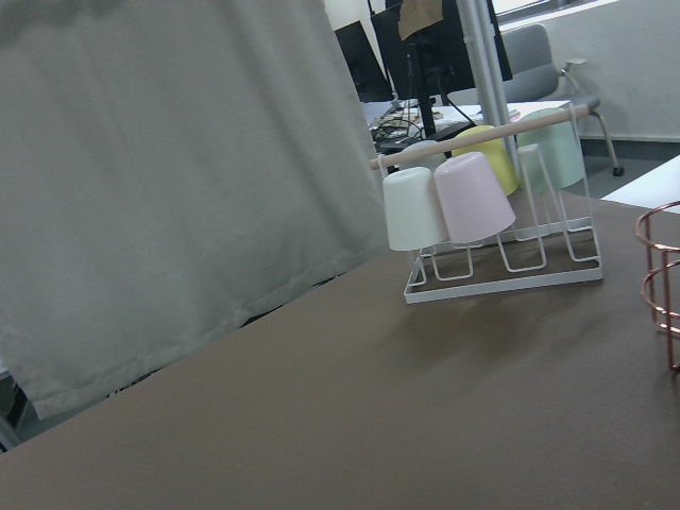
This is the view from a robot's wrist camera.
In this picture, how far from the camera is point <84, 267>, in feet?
3.8 ft.
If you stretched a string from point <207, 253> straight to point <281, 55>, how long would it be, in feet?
1.7 ft.
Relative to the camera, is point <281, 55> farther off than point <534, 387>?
Yes.
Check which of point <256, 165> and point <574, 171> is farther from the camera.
Point <256, 165>.
